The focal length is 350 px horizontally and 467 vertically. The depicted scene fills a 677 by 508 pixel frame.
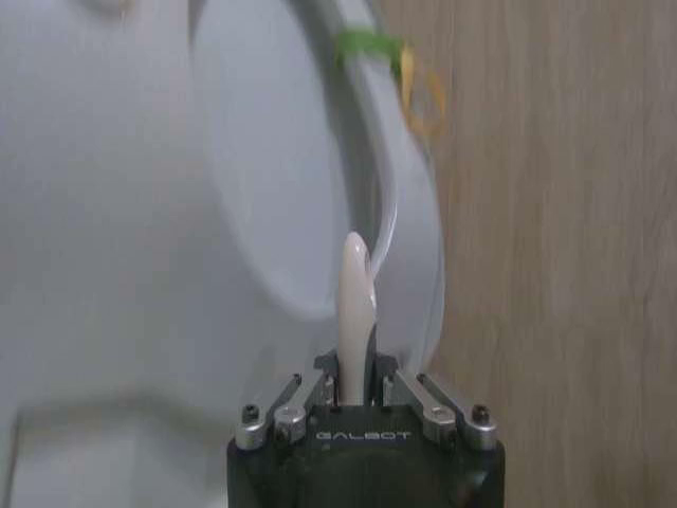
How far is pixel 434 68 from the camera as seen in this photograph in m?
0.770

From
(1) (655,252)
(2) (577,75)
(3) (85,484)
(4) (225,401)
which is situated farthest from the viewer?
(2) (577,75)

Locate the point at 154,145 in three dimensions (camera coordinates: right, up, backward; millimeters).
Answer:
(-94, 44, -176)

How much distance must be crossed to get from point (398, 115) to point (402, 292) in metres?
0.150

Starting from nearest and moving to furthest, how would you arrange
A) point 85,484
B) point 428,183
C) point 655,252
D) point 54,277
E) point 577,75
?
point 54,277, point 85,484, point 428,183, point 655,252, point 577,75

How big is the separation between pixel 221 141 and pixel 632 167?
0.592 meters

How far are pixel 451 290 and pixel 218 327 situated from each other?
0.557 metres

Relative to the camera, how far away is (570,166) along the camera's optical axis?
568 millimetres

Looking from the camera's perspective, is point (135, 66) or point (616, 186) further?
point (616, 186)

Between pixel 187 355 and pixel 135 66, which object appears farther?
pixel 187 355

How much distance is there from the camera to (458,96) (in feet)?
2.364

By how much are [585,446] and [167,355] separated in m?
0.591

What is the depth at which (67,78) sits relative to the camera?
14.6 centimetres

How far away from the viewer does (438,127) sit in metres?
0.741

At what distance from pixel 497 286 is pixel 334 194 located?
39.8 centimetres

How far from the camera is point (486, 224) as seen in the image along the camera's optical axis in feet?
2.129

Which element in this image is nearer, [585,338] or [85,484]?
[85,484]

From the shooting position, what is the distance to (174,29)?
0.191m

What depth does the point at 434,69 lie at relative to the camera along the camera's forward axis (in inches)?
30.27

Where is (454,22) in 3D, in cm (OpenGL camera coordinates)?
(25.5, 39.1, -75.0)

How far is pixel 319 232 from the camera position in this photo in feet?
1.156

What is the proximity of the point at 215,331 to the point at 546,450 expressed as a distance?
0.560 m

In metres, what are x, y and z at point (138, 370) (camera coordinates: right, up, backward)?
(-0.108, -0.045, -0.184)
